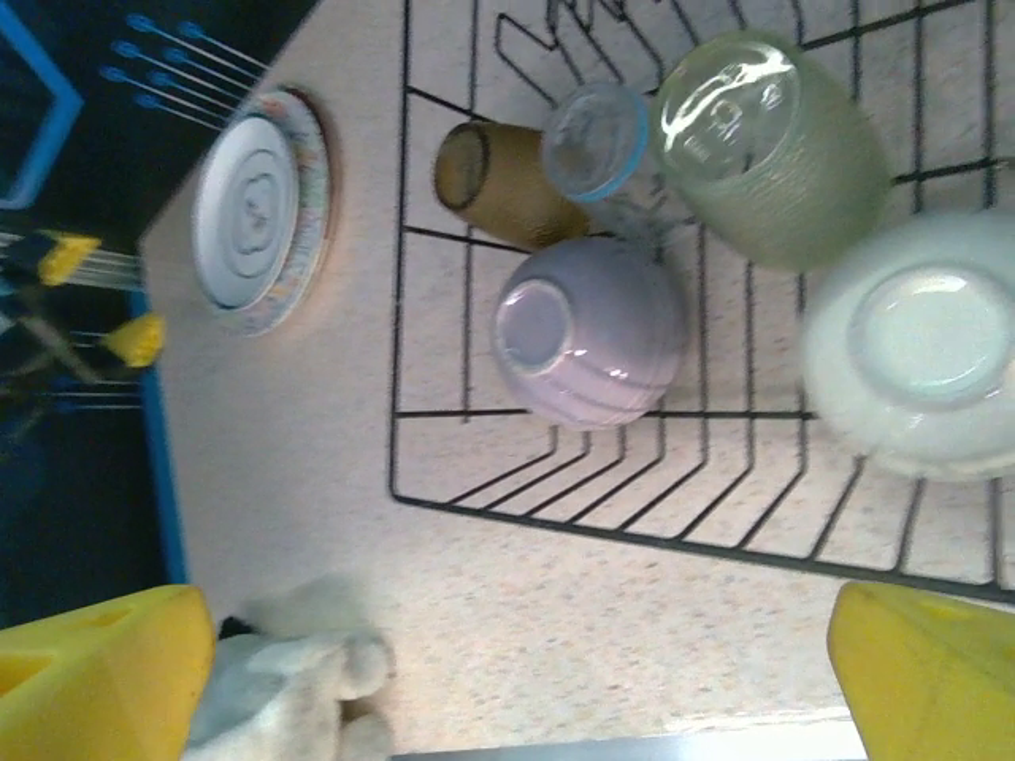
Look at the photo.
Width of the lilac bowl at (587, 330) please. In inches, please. About 4.2 inches, judging by the image.
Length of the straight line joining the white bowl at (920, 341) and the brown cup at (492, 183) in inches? About 8.6 inches.
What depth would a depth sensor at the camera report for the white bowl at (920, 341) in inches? It's 8.7 inches away.
